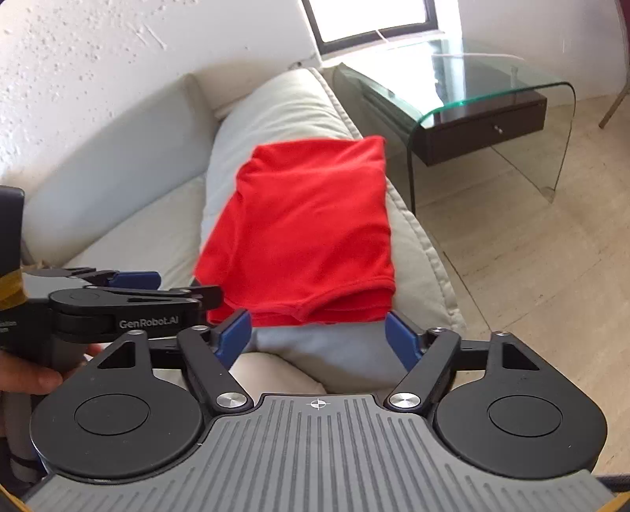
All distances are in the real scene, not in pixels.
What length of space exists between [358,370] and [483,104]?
1.886 feet

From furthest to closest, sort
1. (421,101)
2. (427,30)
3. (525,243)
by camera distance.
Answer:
(427,30) > (525,243) > (421,101)

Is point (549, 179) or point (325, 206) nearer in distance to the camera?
point (325, 206)

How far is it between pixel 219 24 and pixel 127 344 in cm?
84.3

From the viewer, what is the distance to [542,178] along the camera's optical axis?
75.6cm

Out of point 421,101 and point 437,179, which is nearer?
point 421,101

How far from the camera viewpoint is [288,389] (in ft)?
0.854

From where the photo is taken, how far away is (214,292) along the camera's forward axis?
200mm

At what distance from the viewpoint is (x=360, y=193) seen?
304mm

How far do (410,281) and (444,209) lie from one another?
678mm

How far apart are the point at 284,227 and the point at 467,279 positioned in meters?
0.579

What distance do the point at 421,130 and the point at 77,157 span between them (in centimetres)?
92.6

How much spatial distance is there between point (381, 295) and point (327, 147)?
239 mm

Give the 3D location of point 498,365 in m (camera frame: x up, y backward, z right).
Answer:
(-0.032, -0.066, 0.049)

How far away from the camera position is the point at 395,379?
0.796 feet

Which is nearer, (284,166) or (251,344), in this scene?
(251,344)

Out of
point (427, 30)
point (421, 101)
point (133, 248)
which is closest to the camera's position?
point (421, 101)

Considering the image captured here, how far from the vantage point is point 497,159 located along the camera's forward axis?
35.81 inches

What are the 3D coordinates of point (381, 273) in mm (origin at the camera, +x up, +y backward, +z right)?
(-20, -248, 51)

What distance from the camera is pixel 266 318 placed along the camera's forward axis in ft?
0.917

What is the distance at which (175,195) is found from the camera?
66.3cm

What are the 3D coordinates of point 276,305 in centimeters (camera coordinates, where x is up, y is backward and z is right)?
(-5.1, -26.5, -4.2)

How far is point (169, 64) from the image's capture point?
62.0cm
